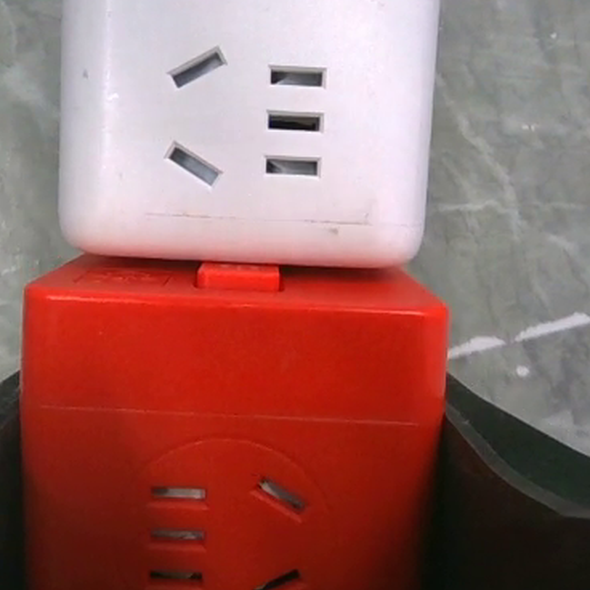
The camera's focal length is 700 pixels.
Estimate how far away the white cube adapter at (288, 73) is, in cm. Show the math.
Actual size ≈ 5.4 cm
Opposite edges: (63, 66), (433, 78)
Size in pixels = √((433 − 63)² + (78 − 66)²) = 370 px
Depth = focal length × actual size / size in pixels = 700 × 5.4 / 370 = 10.2 cm
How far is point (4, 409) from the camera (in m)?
0.100
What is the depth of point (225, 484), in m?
0.095
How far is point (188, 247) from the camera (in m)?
0.101
